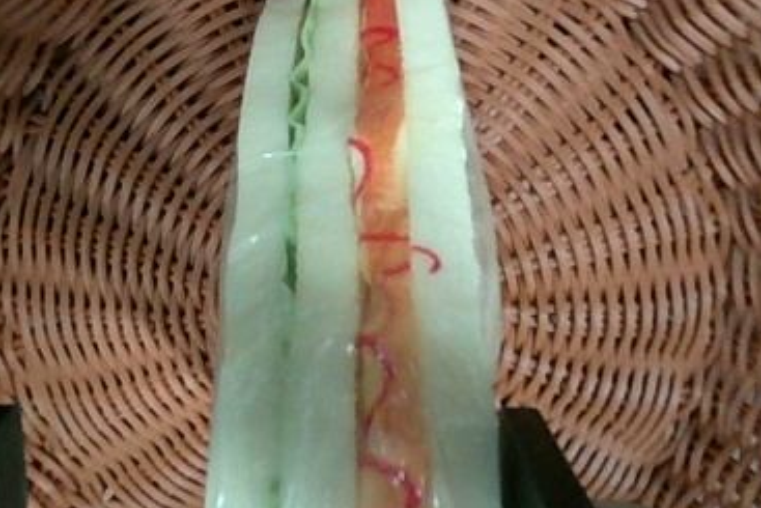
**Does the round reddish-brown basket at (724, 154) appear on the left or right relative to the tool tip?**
right

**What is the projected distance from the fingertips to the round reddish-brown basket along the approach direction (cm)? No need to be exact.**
6

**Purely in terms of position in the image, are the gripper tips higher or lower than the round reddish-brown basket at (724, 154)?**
lower

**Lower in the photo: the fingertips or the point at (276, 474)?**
the point at (276, 474)

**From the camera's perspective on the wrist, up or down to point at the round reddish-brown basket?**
up

